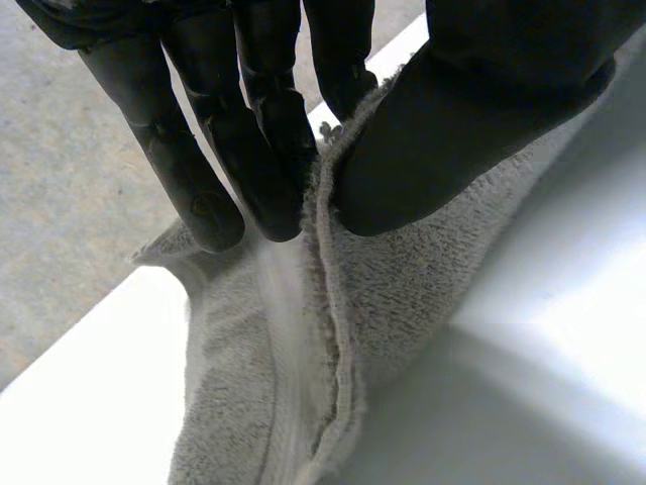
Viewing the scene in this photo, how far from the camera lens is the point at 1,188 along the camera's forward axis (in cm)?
52.4

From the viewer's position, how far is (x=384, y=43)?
2.448 feet

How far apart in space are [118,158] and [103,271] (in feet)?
0.565

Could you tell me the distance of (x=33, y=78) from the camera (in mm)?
518

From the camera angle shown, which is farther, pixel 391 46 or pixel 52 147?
pixel 391 46

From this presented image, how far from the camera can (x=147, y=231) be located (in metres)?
0.618

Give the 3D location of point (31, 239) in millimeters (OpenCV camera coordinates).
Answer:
(-409, -8, 550)

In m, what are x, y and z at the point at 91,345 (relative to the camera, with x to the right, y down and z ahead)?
(-0.297, 0.127, 0.502)

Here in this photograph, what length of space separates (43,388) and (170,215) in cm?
28.6

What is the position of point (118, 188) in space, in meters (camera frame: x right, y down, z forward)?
(-0.306, -0.086, 0.588)

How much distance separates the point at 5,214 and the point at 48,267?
0.088m

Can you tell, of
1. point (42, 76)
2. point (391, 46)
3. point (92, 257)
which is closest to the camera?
point (42, 76)

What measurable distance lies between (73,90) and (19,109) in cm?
6.9

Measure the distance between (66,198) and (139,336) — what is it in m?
0.257

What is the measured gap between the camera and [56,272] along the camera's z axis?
0.571 meters

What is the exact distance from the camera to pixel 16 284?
0.551 meters

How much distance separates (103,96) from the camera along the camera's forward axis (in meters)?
0.558

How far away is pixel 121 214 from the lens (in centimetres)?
59.7

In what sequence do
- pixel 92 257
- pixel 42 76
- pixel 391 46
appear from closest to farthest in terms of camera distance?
pixel 42 76 < pixel 92 257 < pixel 391 46

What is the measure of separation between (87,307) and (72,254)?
8.5cm

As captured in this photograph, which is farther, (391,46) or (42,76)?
(391,46)

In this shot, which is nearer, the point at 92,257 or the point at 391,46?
the point at 92,257

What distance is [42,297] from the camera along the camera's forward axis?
1.866 feet
